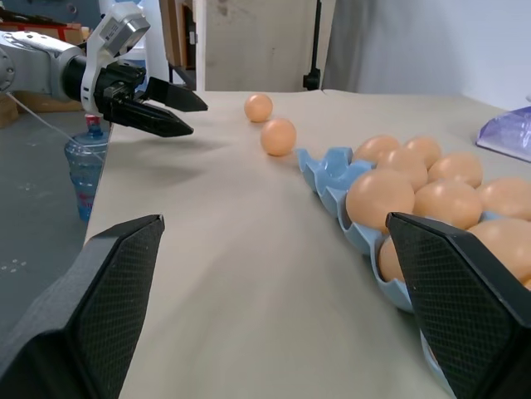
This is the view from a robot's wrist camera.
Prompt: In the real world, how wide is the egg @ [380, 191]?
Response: around 40 mm

